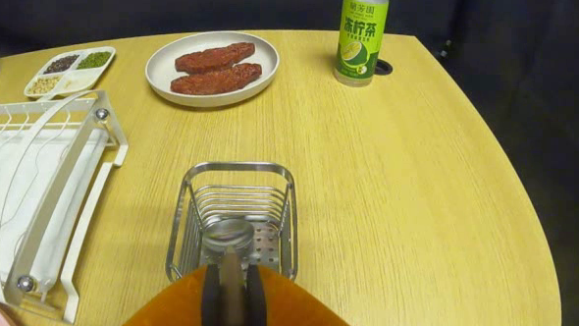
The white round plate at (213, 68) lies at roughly forty-five centimetres from the camera.
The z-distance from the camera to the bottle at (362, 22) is thirty-eight centimetres.
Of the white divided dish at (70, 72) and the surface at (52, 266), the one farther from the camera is the white divided dish at (70, 72).
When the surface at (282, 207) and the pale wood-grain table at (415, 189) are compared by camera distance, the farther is the pale wood-grain table at (415, 189).
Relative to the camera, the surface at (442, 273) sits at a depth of twenty-seven centimetres.
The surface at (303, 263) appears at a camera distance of twenty-seven centimetres.
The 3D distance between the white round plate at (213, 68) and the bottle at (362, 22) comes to twenty-three centimetres.
